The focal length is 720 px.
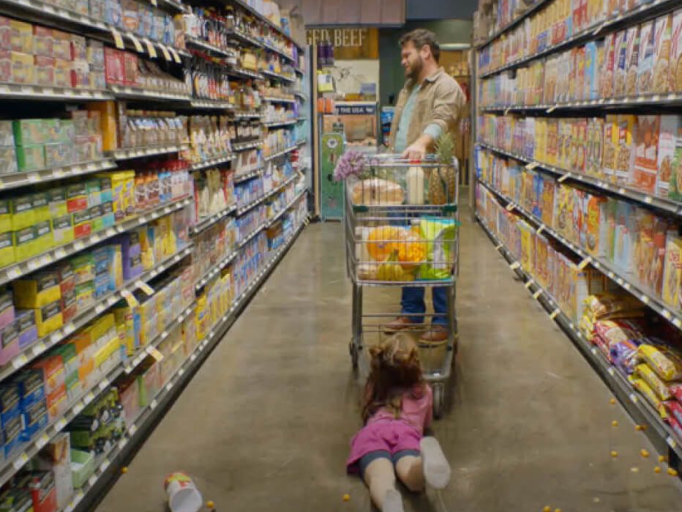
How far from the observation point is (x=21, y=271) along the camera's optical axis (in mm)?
2648

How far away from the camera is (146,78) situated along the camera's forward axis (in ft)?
12.8

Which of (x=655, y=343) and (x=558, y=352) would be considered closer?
(x=655, y=343)

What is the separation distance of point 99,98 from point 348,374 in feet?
7.44

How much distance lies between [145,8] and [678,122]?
2776mm

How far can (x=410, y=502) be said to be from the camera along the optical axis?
3.08 metres

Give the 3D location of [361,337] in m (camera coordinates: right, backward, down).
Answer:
(0.13, -4.58, 0.51)

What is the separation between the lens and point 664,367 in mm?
3478

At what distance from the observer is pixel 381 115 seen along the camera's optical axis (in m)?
14.5

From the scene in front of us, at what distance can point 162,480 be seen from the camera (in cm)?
337

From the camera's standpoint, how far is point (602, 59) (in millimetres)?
4458

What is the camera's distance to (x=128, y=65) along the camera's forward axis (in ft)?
11.9

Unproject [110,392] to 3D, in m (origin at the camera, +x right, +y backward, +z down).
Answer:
(-1.06, -3.44, 0.63)

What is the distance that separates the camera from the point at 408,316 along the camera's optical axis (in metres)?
4.50

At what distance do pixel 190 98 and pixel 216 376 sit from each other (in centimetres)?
178

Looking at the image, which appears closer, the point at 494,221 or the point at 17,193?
the point at 17,193

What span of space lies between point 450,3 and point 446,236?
37.4 feet

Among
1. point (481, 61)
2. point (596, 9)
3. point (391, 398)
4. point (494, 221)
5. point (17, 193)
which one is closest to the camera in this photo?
point (17, 193)

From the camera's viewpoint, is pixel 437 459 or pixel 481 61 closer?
pixel 437 459

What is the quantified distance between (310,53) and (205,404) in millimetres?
7626

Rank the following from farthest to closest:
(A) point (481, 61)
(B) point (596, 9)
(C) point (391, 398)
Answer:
(A) point (481, 61), (B) point (596, 9), (C) point (391, 398)

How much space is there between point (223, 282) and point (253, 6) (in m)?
2.77

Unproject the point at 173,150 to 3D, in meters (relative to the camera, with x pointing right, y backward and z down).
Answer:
(-0.98, -4.29, -0.62)
